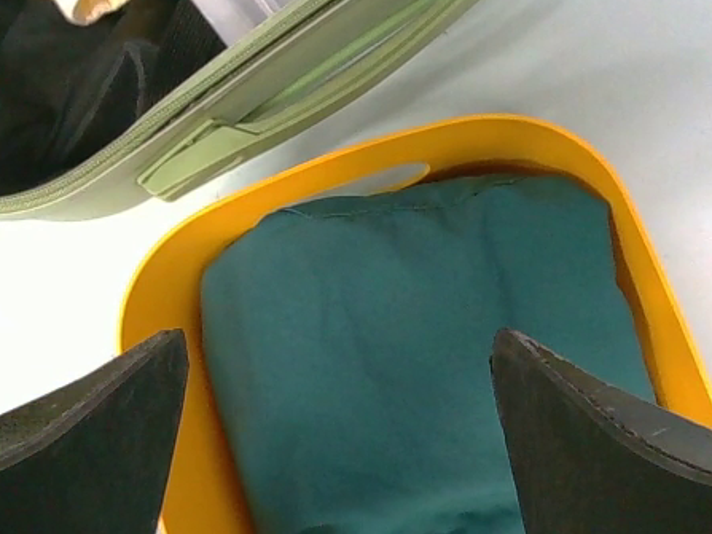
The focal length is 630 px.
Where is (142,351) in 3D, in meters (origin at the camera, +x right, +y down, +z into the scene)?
(-0.043, 0.017, 0.124)

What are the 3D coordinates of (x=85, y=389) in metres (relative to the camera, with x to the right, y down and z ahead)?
(-0.045, 0.020, 0.102)

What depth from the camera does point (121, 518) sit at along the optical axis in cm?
10.5

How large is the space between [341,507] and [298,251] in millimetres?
116

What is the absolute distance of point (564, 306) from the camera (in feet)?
0.831

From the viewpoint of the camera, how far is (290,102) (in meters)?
0.284

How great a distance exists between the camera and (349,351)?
272 mm

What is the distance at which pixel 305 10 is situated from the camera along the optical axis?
0.785ft

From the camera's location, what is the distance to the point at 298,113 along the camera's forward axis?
278 millimetres

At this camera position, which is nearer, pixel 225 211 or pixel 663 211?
pixel 225 211

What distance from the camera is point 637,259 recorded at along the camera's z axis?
9.46 inches

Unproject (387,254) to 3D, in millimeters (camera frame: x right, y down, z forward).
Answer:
(13, -6, 267)

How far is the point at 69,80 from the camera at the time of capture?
347mm

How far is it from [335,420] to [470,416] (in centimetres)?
6.0

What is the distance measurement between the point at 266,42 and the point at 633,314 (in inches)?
7.12

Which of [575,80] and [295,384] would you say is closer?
[295,384]

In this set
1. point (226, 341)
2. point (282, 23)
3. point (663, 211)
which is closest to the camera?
point (282, 23)

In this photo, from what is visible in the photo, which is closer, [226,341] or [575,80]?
[226,341]

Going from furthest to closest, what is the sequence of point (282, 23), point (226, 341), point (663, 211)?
1. point (663, 211)
2. point (226, 341)
3. point (282, 23)

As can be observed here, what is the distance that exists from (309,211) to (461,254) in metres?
0.068

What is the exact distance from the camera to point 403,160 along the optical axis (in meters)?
0.261

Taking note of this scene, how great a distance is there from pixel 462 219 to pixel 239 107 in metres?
0.108

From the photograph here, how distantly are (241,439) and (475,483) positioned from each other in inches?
4.28
